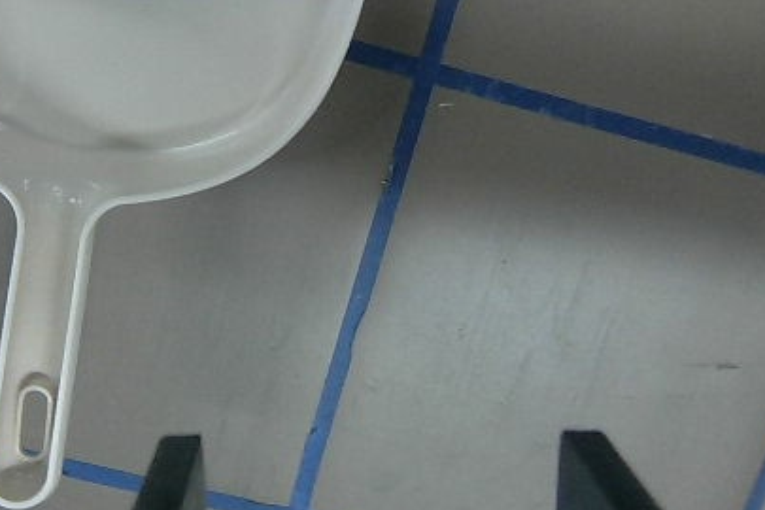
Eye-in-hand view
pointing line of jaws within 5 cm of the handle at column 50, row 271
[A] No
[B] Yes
A

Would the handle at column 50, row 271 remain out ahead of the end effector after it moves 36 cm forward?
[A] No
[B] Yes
A

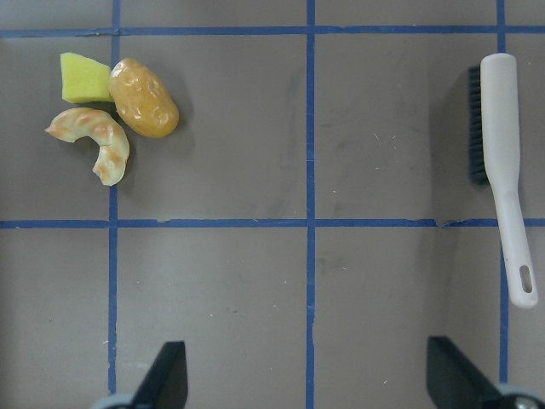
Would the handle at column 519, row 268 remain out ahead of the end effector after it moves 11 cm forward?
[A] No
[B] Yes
B

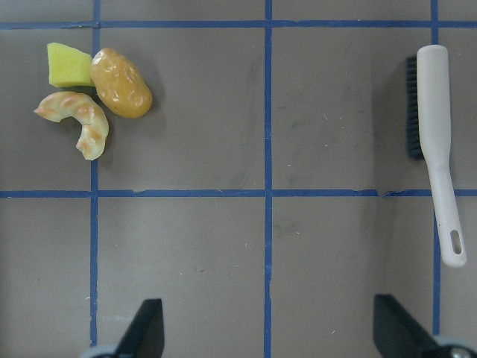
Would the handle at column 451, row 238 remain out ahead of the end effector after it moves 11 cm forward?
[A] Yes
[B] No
A

